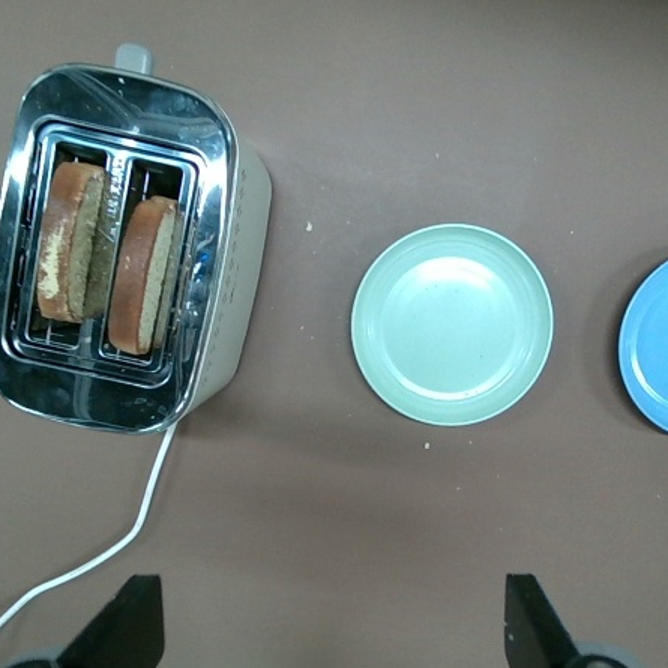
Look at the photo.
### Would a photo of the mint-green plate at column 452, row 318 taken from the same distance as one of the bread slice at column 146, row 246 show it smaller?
no

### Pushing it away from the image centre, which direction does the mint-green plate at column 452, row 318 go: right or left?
right

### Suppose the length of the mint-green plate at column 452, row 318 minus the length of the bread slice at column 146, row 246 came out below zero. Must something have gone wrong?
yes

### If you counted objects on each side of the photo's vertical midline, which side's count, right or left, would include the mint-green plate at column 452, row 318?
right

